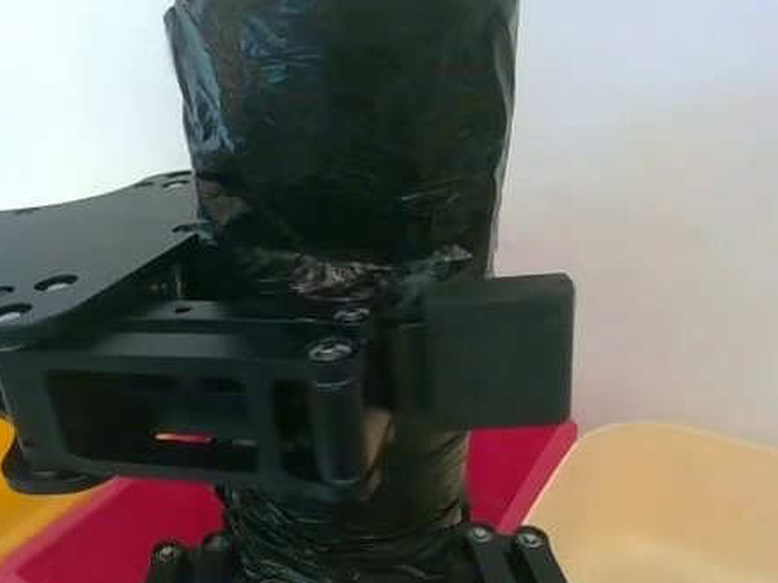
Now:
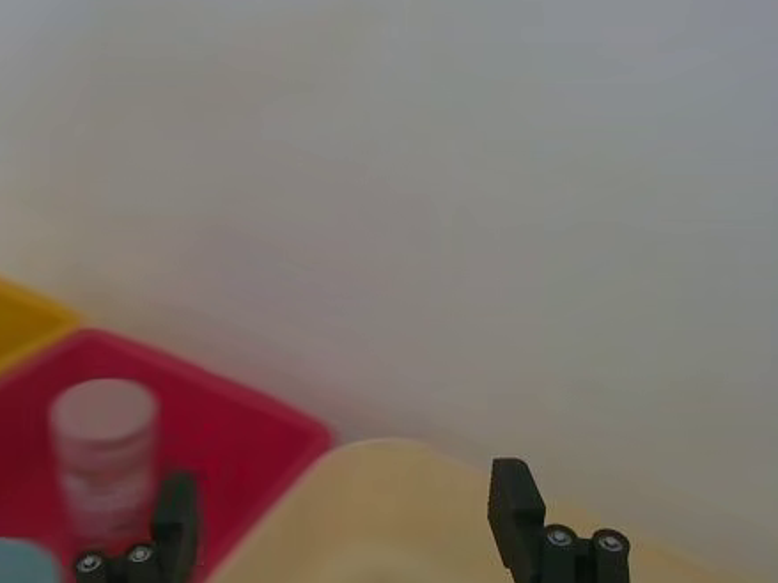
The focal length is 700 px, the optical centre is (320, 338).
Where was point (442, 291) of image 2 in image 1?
[669, 273]
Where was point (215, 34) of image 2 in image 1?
hidden
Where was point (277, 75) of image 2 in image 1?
hidden
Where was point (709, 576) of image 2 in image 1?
out of view
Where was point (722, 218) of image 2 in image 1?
out of view
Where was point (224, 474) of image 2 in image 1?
hidden
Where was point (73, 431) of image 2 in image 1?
hidden
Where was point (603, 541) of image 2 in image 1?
on the gripper
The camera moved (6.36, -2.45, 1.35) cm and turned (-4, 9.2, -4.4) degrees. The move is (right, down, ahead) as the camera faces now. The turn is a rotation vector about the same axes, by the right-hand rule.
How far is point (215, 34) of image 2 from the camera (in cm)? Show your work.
Same point in image 1: hidden, so can't triangulate
Depth ≈ 38.6 cm
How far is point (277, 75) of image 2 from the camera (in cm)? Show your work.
Same point in image 1: hidden, so can't triangulate
Depth ≈ 37.9 cm
